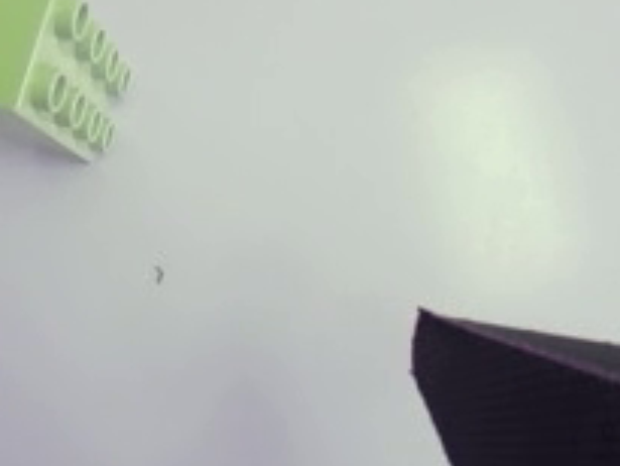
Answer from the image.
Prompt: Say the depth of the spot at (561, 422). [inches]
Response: The depth is 3.2 inches.

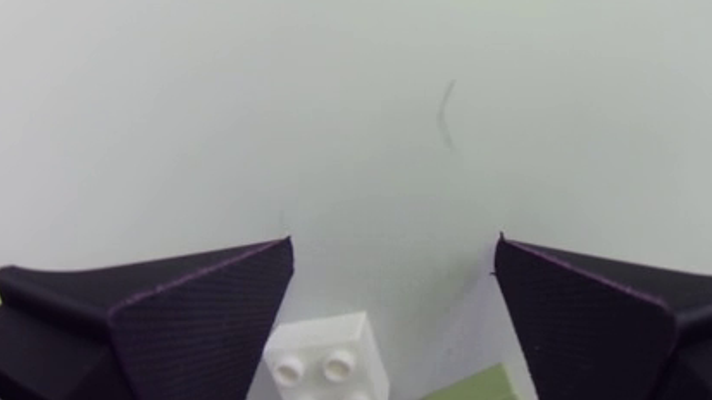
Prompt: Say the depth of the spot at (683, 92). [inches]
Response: The depth is 3.9 inches.

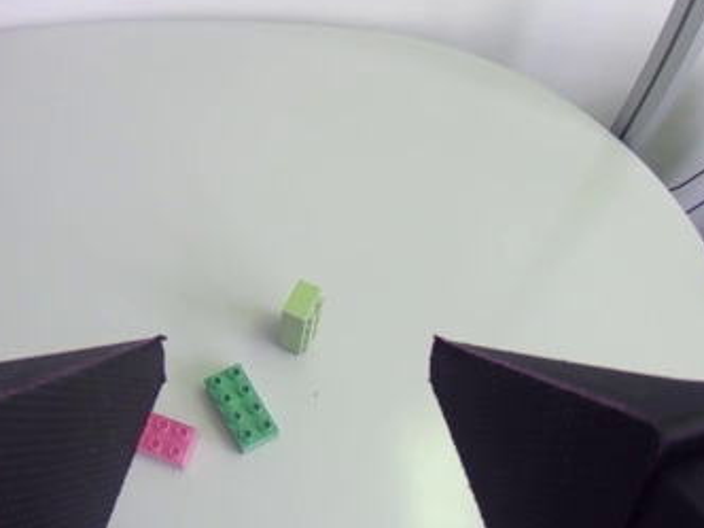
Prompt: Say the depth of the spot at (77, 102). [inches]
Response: The depth is 21.2 inches.

